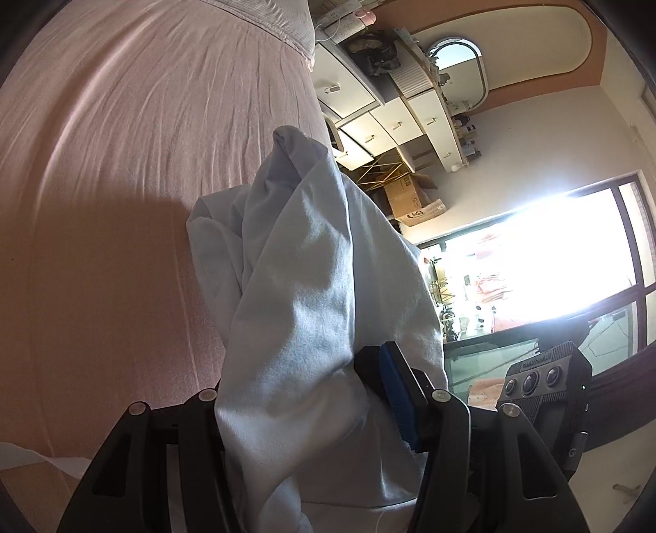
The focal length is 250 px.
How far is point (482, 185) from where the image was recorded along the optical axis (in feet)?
4.447

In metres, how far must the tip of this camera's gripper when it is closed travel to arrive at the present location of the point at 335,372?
0.038

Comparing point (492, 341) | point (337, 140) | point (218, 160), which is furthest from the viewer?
point (492, 341)

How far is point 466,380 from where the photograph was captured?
181.4 cm

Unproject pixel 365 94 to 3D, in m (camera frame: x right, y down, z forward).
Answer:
(0.154, -0.699, 0.765)

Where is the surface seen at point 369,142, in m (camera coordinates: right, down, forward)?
(0.214, -0.660, 1.085)

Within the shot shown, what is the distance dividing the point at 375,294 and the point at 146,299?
12.4 cm

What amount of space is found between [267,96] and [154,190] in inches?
8.24

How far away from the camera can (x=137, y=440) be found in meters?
0.045

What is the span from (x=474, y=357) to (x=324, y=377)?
2129 millimetres

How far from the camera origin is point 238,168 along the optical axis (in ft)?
0.631

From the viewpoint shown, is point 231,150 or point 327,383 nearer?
point 327,383

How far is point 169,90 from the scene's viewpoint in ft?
0.469

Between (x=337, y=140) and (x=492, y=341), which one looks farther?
(x=492, y=341)

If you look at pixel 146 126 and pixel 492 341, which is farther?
pixel 492 341

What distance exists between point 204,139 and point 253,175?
0.184 feet

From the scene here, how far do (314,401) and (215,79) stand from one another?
29.8 cm

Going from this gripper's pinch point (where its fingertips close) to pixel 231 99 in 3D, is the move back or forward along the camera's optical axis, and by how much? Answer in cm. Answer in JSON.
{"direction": "forward", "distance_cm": 7.0}

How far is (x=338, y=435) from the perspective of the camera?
3.08 inches

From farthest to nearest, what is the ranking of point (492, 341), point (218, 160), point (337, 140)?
point (492, 341), point (337, 140), point (218, 160)

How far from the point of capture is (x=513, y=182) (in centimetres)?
123.5

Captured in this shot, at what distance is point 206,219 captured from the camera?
5.10 inches

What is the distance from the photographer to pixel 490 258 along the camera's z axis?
2.309 meters

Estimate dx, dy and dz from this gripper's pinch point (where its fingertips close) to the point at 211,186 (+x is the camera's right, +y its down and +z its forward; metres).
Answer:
(-0.085, -0.104, 0.037)

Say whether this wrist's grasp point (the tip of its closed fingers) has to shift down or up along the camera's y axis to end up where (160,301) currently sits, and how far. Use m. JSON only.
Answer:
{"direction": "up", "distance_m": 0.022}

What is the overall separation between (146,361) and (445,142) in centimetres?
144.7

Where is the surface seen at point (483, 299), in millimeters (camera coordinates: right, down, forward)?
(1739, 223, 2385)
